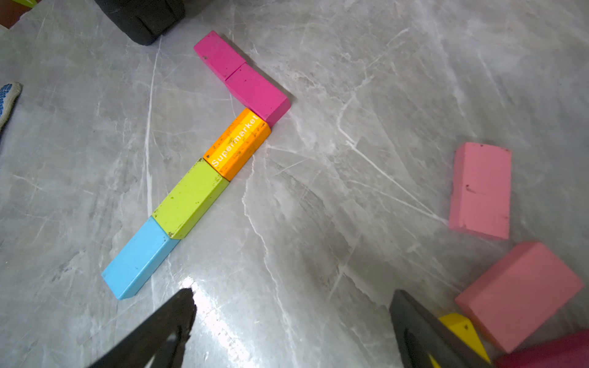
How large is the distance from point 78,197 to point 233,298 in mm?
188

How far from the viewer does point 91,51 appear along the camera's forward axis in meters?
0.26

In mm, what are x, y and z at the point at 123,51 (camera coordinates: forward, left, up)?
(253, 208, 152)

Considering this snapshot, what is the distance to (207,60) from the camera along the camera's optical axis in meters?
0.21

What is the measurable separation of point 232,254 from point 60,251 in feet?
0.56

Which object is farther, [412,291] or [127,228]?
[127,228]

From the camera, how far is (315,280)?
155mm

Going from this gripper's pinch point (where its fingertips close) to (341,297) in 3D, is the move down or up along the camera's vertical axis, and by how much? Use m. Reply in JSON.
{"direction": "down", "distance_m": 0.026}

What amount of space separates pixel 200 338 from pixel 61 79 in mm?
332

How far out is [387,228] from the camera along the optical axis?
0.16 m

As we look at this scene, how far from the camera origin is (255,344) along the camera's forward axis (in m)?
0.15

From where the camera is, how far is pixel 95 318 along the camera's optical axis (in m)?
0.17

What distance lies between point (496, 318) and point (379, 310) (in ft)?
0.21

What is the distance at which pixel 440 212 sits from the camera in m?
0.15

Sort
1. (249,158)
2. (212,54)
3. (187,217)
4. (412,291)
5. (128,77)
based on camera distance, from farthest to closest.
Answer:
(128,77)
(212,54)
(249,158)
(187,217)
(412,291)

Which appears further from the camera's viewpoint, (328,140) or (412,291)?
(328,140)

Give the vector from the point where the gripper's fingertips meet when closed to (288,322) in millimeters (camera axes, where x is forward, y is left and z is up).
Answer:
(56, 3, -44)

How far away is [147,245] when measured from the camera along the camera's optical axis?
16.7 cm

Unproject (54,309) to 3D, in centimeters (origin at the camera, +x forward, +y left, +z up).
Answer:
(18.0, 20.7, -10.3)

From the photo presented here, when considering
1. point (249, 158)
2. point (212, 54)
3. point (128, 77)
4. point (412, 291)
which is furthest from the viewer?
point (128, 77)

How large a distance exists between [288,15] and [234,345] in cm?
29.8

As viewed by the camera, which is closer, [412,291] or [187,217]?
[412,291]

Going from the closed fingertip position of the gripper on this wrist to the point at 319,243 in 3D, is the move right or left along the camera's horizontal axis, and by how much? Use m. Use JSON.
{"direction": "right", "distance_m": 0.021}

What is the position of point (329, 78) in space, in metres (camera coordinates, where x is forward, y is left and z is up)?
(0.199, -0.036, 0.094)

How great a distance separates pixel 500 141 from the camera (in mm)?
162

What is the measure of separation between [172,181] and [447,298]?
23.8 cm

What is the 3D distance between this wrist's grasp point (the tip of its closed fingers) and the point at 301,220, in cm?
7.7
